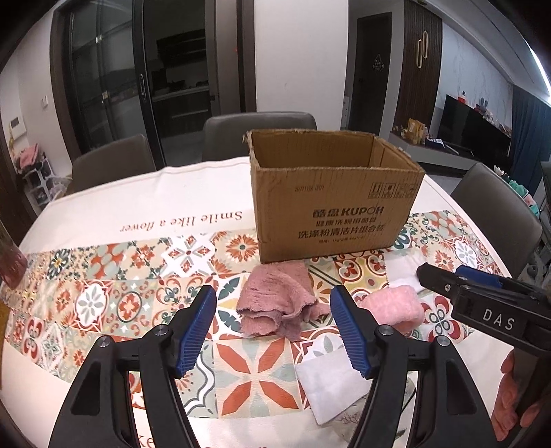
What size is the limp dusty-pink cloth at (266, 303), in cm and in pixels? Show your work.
Real size ≈ 9.0 cm
Edges: (236, 306), (318, 298)
Apparent size = √((318 − 236)² + (306 − 298)²) = 82 px
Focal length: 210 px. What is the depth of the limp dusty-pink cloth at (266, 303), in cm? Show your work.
Distance = focal length × real size ÷ apparent size = 210 × 9.0 ÷ 82 = 23.0 cm
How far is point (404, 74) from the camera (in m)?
1.521
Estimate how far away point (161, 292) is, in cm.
26.8
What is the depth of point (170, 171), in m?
0.537
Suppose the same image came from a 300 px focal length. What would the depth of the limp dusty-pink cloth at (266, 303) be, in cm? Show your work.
Distance = focal length × real size ÷ apparent size = 300 × 9.0 ÷ 82 = 32.9 cm
